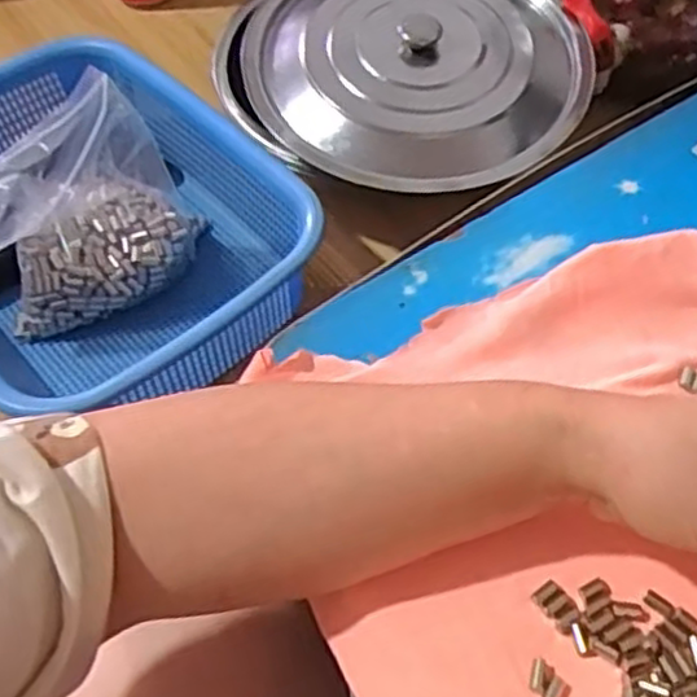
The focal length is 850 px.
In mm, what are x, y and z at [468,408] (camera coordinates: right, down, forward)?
(46, 23, 324)

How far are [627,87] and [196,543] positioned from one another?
1.526 feet

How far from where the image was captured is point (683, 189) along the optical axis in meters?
0.47

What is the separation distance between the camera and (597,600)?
33.5 centimetres

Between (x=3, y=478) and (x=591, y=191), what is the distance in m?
0.33

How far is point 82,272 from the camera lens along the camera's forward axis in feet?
1.68

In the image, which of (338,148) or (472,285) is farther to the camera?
(338,148)

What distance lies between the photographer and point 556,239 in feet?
1.50

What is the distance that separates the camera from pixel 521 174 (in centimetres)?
49.3

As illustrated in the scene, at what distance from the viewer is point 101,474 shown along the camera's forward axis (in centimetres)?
33.3

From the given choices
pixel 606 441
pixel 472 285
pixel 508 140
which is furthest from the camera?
pixel 508 140

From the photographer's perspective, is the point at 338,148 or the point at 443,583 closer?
the point at 443,583

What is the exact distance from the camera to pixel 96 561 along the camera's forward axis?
0.32 metres

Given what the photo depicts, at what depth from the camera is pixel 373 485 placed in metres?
0.32

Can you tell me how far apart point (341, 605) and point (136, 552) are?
0.08 meters

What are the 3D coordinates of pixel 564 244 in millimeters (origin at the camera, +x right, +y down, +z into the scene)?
(118, -57, 451)

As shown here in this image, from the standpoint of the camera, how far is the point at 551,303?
41.1cm

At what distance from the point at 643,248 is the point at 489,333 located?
3.58 inches

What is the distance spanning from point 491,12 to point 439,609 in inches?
16.29

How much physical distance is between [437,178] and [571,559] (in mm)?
248

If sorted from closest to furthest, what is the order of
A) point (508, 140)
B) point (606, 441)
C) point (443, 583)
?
point (606, 441) < point (443, 583) < point (508, 140)

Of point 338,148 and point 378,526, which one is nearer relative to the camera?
point 378,526

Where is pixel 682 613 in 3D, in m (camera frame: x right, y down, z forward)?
(0.130, 0.102, 0.328)
